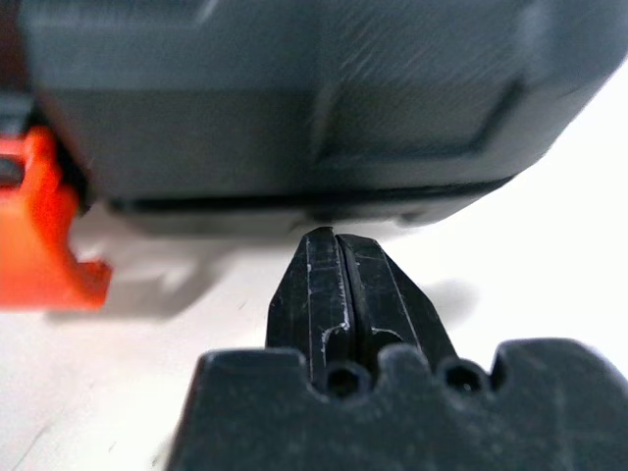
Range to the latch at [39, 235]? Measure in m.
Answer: 0.062 m
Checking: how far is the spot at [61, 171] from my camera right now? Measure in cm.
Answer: 6.5 cm
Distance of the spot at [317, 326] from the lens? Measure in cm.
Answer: 6.2 cm
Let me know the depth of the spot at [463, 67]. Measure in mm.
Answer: 56 mm
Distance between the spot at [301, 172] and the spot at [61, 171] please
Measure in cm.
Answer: 4.0 cm
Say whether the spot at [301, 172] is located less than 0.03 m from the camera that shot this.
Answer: no
